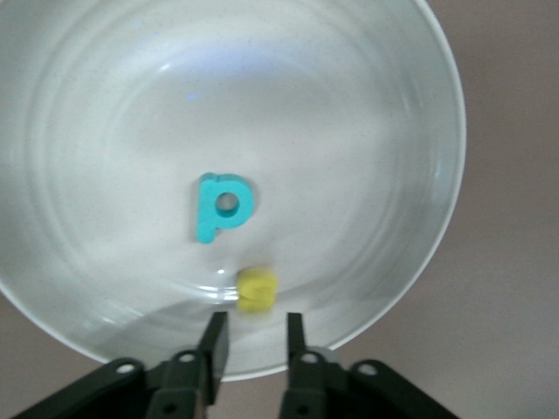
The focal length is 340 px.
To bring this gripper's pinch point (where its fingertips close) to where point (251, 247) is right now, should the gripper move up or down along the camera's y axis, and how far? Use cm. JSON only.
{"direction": "up", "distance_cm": 4.1}

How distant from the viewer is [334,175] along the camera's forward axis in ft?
0.54

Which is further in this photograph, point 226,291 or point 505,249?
point 505,249

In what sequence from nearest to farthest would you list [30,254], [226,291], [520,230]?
[30,254], [226,291], [520,230]

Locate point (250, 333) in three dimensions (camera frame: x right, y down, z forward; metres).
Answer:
(-0.017, 0.068, 0.186)

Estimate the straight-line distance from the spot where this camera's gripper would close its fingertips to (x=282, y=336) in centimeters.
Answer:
3.0

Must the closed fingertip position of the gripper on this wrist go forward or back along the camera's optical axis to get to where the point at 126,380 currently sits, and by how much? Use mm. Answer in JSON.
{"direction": "back", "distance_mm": 59}

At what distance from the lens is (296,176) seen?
160mm

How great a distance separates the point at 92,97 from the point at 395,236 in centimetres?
15.3

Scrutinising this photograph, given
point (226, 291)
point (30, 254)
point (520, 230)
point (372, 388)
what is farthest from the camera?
point (520, 230)

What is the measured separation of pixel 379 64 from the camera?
142 mm

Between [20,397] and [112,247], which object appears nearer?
[112,247]

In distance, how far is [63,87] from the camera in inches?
4.78

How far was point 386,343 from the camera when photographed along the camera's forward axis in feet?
0.75

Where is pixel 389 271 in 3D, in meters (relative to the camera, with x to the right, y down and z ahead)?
(0.058, 0.033, 0.183)

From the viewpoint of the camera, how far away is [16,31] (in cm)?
10.2

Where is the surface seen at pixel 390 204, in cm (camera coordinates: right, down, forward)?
(5.6, -0.3, 17.4)

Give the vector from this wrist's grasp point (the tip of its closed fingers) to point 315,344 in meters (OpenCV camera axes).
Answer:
(0.030, 0.015, 0.024)

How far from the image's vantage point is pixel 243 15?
126 mm

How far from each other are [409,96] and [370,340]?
158mm

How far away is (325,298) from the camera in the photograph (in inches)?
7.46

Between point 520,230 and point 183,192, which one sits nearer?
point 183,192

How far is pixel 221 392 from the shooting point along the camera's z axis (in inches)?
8.45

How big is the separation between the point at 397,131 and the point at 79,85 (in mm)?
134

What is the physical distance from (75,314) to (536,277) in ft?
0.94

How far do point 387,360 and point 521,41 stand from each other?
0.21m
